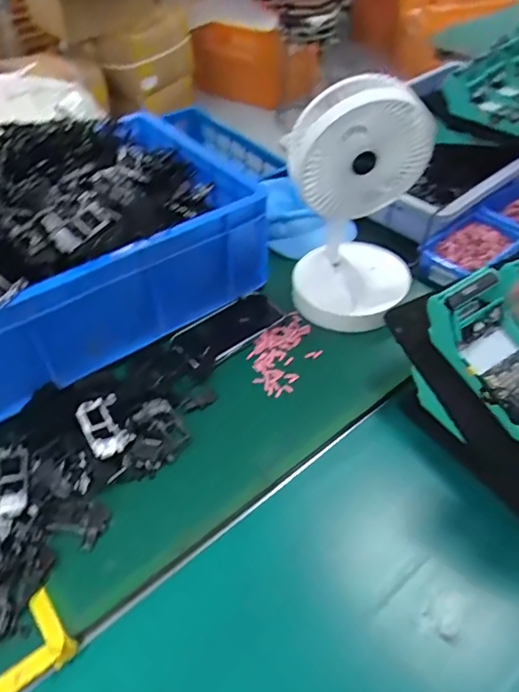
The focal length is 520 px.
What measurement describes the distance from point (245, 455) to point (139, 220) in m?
0.302

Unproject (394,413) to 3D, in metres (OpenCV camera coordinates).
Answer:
(0.160, 0.079, 0.614)

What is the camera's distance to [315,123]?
22.24 inches

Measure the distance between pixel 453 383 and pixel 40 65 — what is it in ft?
8.484

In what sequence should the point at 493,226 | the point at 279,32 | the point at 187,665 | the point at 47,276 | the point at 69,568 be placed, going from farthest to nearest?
1. the point at 279,32
2. the point at 493,226
3. the point at 187,665
4. the point at 47,276
5. the point at 69,568

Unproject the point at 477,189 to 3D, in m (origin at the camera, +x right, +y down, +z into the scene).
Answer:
(0.413, -0.297, 0.983)

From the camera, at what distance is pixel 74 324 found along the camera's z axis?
61.7cm

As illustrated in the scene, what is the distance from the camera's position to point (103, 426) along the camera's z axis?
57.3 cm

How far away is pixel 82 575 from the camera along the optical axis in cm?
49.1

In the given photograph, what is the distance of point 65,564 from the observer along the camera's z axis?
19.49 inches

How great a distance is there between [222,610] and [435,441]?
0.341 meters

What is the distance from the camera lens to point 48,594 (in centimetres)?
47.7

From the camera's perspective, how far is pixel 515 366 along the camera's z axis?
548 mm

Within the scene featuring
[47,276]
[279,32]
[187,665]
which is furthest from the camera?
[279,32]

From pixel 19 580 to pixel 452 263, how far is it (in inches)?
25.97

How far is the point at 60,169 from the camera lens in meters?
0.608

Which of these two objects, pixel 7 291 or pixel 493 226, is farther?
pixel 493 226

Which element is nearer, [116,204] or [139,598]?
[139,598]

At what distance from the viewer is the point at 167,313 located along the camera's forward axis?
2.162 ft

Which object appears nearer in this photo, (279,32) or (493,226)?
(493,226)

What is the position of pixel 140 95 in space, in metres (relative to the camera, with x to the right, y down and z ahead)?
(-0.576, -1.214, 2.516)

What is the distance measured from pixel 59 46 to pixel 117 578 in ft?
8.328

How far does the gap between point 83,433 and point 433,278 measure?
53.1cm
